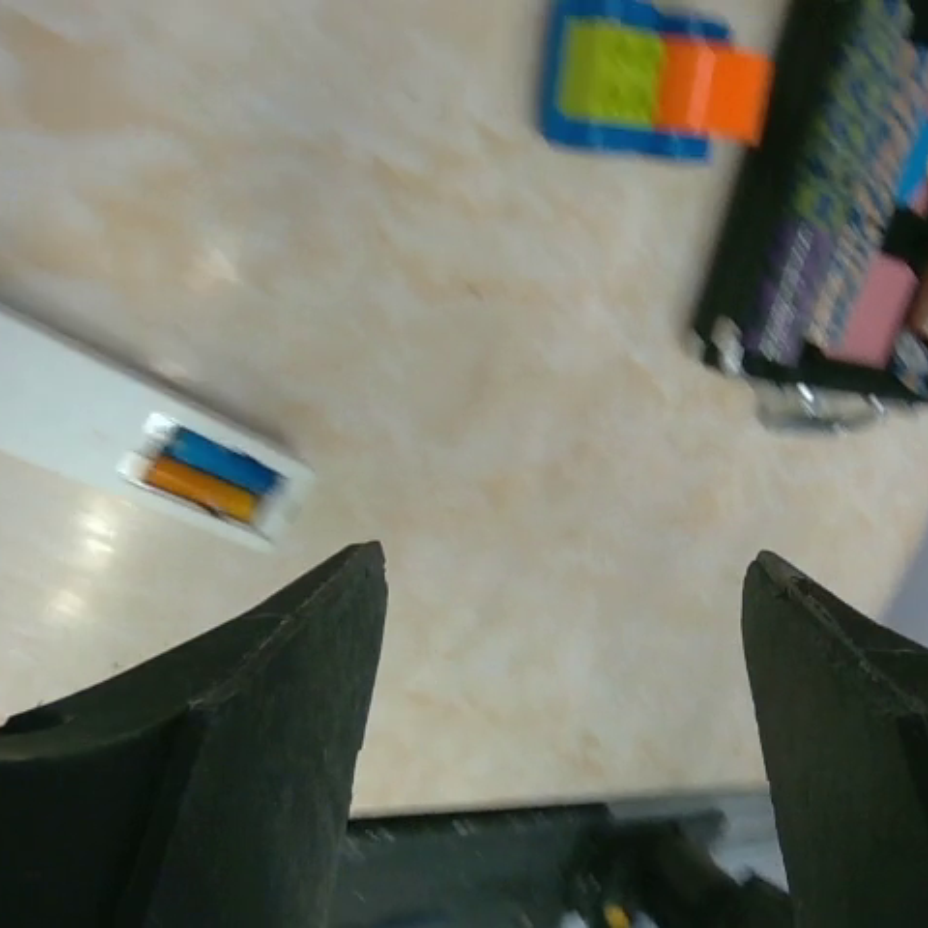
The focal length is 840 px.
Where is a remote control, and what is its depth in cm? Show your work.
Pixel: (14, 377)
Opposite edges: (16, 456), (64, 336)
Size in pixels = √((64 - 16)² + (456 - 336)²) = 129 px
Physical size ≈ 3.6 cm
Depth = focal length × physical size / size in pixels = 840 × 3.6 / 129 = 23.4 cm
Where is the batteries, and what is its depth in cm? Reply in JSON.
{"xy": [203, 474], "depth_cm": 27.3}
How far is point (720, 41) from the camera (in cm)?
32.7
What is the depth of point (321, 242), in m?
0.291
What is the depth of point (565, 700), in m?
0.497
